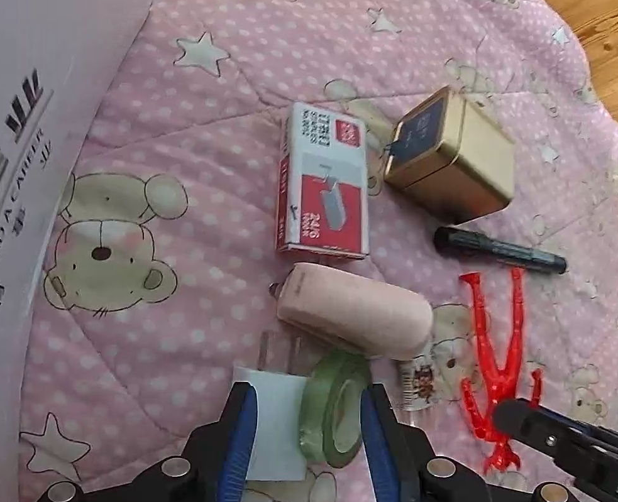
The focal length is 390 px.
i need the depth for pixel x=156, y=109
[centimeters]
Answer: Depth: 15.4 centimeters.
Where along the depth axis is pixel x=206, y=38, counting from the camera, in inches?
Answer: Approximately 6.7 inches.
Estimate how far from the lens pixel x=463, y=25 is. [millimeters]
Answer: Somewhere near 260 millimeters.
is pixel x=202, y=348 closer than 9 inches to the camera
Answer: Yes.
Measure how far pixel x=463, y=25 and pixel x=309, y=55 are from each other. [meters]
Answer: Looks like 0.162 meters.
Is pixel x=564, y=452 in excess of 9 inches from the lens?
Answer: No.
